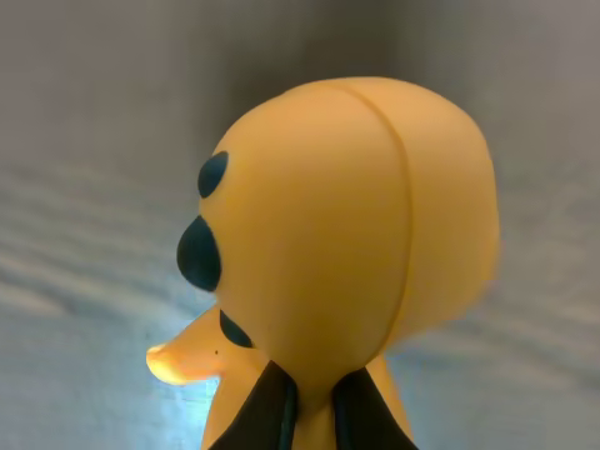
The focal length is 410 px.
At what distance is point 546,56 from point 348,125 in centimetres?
15.7

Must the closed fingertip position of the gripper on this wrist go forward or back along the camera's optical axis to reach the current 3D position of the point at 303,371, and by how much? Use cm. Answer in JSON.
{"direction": "back", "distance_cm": 2.2}

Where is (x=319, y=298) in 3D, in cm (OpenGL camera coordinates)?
(0.3, -1.2, -6.9)

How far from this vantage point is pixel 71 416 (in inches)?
6.99

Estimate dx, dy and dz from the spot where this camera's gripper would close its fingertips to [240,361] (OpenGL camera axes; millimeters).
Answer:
(-18, -4, -18)

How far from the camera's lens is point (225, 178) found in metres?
0.078

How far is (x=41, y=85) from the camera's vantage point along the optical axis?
171mm

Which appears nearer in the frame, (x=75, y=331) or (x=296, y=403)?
(x=296, y=403)

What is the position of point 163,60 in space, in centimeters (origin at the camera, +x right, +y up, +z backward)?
(-5.8, 6.9, -17.2)

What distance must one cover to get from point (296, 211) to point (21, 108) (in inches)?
6.33

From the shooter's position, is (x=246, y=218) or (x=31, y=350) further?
(x=31, y=350)

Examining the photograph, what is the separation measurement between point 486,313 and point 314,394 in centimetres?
13.7

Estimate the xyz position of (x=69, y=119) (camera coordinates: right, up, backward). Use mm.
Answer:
(-97, 44, -172)

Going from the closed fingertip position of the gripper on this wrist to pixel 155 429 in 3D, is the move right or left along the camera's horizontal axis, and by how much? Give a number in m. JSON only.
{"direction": "left", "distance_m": 0.065}

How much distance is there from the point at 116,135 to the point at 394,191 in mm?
143

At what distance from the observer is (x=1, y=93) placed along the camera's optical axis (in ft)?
0.558

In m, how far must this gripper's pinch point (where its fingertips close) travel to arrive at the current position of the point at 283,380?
0.021

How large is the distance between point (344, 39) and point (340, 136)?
0.122 m

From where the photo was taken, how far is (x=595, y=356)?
0.186 m

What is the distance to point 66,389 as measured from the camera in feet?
0.580

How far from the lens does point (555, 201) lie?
0.181m

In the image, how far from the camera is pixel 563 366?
0.607 ft

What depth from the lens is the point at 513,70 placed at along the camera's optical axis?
177 mm

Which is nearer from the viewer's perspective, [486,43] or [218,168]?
[218,168]
